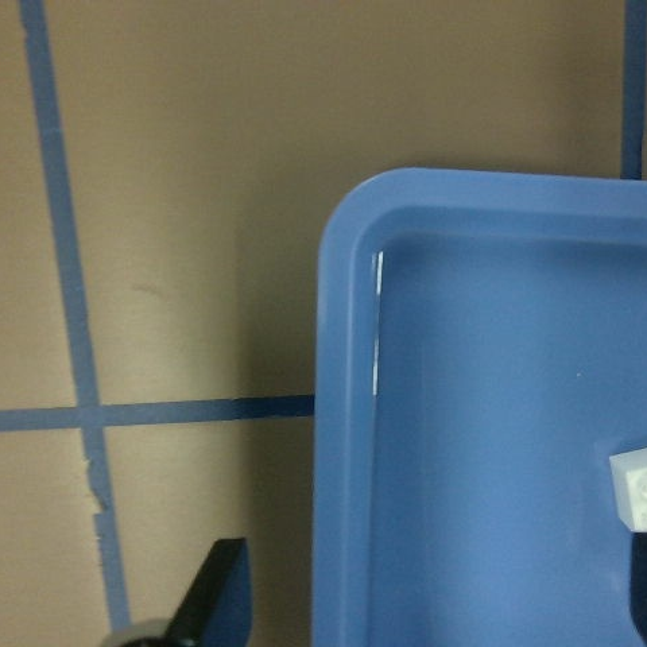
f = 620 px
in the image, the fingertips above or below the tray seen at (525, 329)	Below
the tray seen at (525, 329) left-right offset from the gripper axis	48 mm right
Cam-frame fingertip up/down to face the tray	Up
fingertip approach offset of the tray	123 mm
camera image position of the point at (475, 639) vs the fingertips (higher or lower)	Lower
